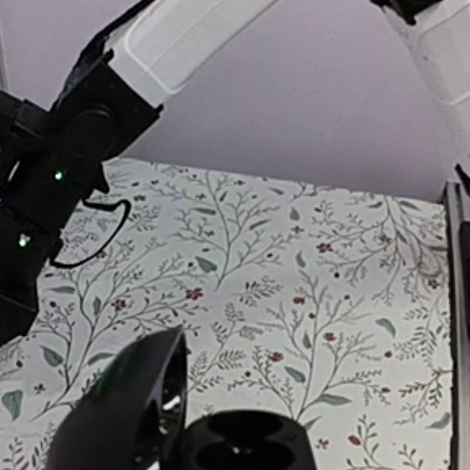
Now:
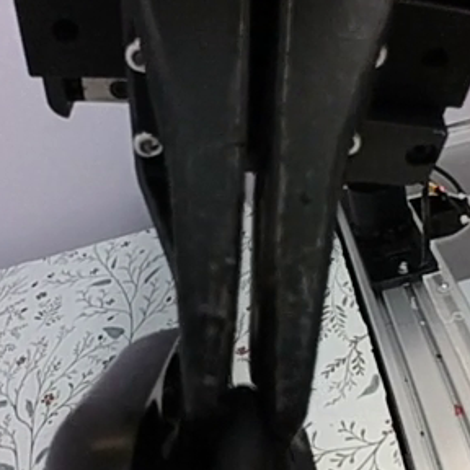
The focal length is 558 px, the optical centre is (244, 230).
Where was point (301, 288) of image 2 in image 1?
moved
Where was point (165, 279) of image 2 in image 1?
[271, 234]
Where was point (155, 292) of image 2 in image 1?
[258, 243]
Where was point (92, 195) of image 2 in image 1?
[222, 121]
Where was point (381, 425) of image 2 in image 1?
[438, 462]
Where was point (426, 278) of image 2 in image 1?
out of view
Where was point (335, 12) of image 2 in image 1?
moved
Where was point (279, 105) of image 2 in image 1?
moved
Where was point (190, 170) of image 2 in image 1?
moved
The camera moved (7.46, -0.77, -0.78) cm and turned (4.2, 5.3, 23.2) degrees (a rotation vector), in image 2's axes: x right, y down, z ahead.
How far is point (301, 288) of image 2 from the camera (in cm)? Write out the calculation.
Same point in image 1: it moved, so can't triangulate
Depth: about 6.5 cm
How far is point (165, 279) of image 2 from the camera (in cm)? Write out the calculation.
Same point in image 1: (271, 234)
Lens distortion: small
Corrected for the turn = (271, 234) rotated by (-4.2, -5.3, -23.2) degrees = (228, 273)
Shift in x = 228 - 165 = 63 px
Pixels from centre = 228 - 244 = -16 px
Depth = (focal length * move right - pixels from centre * move ahead) / shift = (558 * 7.46 - (-16) * (-0.78)) / 63 = (4162.68 - 12.48) / 63 = 4150.2 / 63 = 65.9 cm
